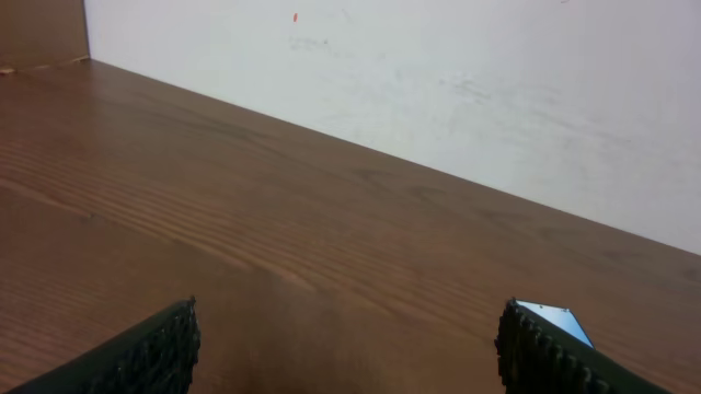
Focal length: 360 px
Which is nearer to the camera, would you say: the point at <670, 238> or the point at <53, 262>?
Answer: point at <53, 262>
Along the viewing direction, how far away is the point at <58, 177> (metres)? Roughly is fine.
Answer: 0.35
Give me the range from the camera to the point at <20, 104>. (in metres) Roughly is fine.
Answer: 0.45
